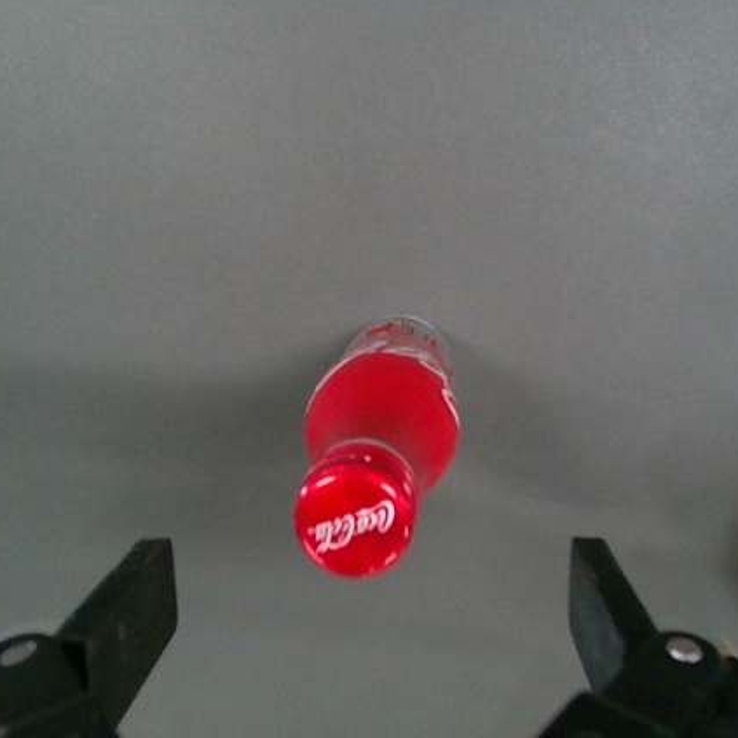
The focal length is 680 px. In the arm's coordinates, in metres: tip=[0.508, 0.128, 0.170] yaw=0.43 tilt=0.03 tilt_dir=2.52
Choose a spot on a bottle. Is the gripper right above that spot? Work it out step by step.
Bottle: pixel (382, 410)
Where the gripper would land: (365, 550)
Gap right in the image ≈ 0.002 m
Gap up in the image ≈ 0.021 m
Image right, in the arm's axes = (cos(yaw), sin(yaw)) = (cos(0.43), sin(0.43)) = (0.909, 0.417)
Image up, in the arm's axes = (-sin(yaw), cos(yaw)) = (-0.417, 0.909)
Move = gap right · image right + gap up · image up = 0.002 · (0.909, 0.417) + 0.021 · (-0.417, 0.909) = (-0.007, 0.020) m
Target = tip + move = (0.508, 0.128) + (-0.007, 0.020) = (0.501, 0.148) m
Length of the move = √((-0.007)² + 0.020²) = 0.021 m
Lined up (within 0.02 m)? 0.021 ≥ 0.02, so no
